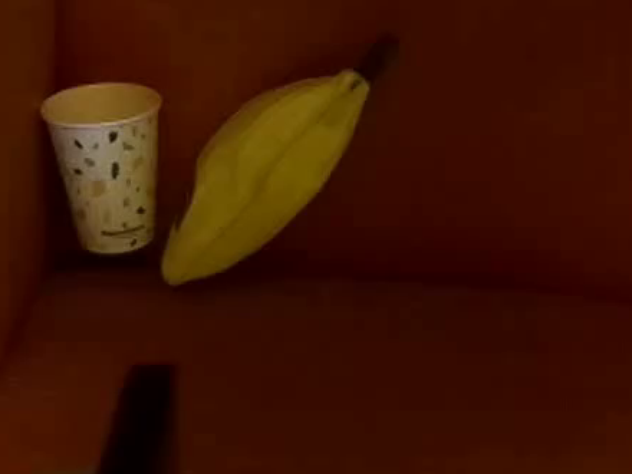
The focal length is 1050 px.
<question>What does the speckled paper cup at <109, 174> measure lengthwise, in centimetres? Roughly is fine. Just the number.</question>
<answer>13</answer>
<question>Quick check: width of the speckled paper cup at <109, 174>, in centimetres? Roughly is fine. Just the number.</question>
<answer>7</answer>
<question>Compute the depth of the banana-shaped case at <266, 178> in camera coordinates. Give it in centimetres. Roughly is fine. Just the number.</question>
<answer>77</answer>
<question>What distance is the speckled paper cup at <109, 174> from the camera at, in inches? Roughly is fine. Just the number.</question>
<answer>30</answer>
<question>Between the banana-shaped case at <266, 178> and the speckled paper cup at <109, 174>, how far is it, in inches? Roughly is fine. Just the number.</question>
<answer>5</answer>
